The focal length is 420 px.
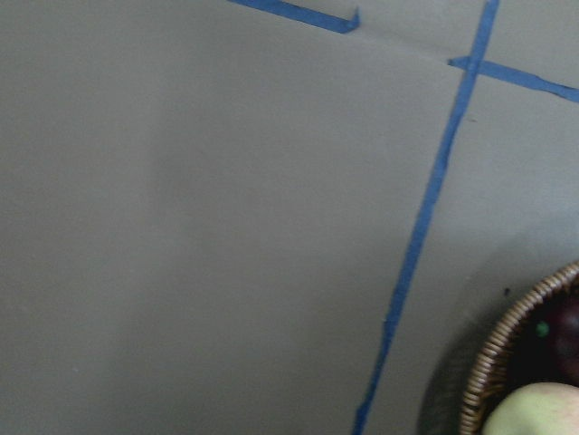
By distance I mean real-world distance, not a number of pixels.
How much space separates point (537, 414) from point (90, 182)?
31.9 centimetres

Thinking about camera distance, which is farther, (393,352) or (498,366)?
(393,352)

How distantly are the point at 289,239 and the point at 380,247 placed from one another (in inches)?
2.54

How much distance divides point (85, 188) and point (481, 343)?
0.995ft

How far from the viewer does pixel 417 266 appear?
297 millimetres

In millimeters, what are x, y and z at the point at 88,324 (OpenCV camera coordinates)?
(-146, 78, 301)

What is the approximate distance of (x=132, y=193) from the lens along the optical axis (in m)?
0.30

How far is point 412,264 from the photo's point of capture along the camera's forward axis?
0.30 metres

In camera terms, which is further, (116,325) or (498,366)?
(116,325)

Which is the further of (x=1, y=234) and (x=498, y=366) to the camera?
(x=1, y=234)

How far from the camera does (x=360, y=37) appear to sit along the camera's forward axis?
29.5cm

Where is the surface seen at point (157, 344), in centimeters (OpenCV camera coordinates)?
(-9.6, 9.3, 30.1)

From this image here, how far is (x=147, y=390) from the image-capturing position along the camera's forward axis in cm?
30.2

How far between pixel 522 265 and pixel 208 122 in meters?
0.24

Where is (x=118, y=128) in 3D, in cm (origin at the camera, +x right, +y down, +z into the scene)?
(-12.2, -6.3, 29.8)

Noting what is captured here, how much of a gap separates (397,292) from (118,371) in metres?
0.21

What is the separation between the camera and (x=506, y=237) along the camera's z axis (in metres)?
0.30

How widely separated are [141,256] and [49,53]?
15.8 cm

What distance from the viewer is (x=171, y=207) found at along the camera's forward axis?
0.981 feet

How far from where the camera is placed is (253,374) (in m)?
0.30

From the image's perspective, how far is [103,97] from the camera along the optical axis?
29.8 cm
